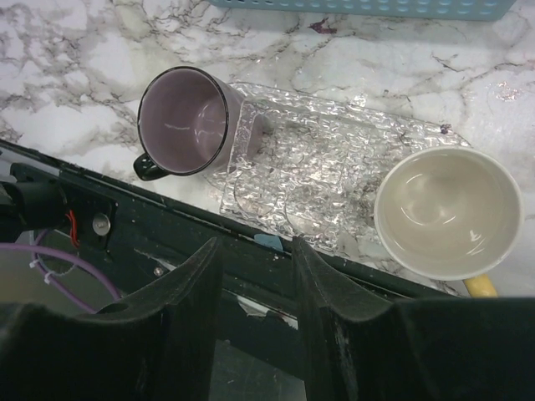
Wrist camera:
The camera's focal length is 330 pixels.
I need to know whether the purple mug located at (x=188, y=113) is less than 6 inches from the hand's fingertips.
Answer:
No
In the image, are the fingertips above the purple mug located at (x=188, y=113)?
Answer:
No.
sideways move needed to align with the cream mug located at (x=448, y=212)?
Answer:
Maybe 16.1 centimeters to the right.
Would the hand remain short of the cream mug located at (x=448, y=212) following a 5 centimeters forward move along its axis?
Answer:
Yes
